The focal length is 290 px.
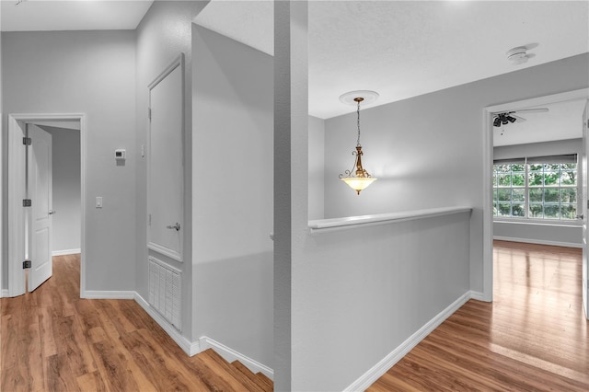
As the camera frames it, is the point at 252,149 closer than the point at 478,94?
Yes

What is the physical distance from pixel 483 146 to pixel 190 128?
3056 millimetres

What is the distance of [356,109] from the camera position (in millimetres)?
4477

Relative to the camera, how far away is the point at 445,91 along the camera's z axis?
11.8 feet

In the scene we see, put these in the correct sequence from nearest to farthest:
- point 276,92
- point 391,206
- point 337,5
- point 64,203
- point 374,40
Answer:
1. point 276,92
2. point 337,5
3. point 374,40
4. point 391,206
5. point 64,203

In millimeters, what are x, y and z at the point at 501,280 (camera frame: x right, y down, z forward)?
(2842, 1158, 4039)

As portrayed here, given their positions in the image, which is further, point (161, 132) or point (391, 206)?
point (391, 206)

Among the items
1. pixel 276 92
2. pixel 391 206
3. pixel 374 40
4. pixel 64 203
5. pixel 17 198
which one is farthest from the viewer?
pixel 64 203

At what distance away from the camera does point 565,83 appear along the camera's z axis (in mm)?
2809

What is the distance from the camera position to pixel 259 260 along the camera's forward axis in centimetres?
265

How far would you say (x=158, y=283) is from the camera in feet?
8.48

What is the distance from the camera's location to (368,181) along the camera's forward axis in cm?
357

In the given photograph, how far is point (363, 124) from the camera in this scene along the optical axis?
14.7ft

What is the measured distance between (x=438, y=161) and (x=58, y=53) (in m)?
4.54

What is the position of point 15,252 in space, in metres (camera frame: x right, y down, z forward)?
(-3.02, 0.61, 3.18)

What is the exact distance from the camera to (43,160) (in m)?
3.67

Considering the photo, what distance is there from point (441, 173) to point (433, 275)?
5.23 ft

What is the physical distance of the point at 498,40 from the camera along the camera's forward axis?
8.28 ft

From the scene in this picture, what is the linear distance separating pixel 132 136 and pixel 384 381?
3.28 metres

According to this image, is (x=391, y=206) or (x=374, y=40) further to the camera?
(x=391, y=206)

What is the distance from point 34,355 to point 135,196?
5.34 feet

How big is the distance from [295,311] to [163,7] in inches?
108

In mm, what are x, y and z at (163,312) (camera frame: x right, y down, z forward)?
(-1106, 982, 2477)
